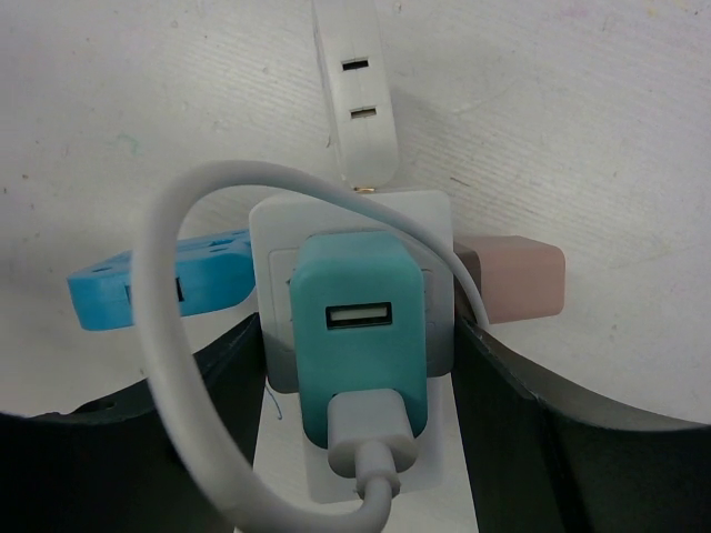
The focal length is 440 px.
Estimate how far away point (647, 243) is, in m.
0.190
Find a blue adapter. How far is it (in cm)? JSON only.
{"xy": [112, 291], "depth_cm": 12.3}
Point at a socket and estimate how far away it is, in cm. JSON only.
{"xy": [429, 223], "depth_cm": 12.5}
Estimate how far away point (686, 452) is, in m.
0.042
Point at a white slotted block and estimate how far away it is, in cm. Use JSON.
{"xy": [358, 89], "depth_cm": 11.8}
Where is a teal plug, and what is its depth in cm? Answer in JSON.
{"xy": [358, 291], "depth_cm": 9.9}
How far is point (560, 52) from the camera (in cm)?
18.5
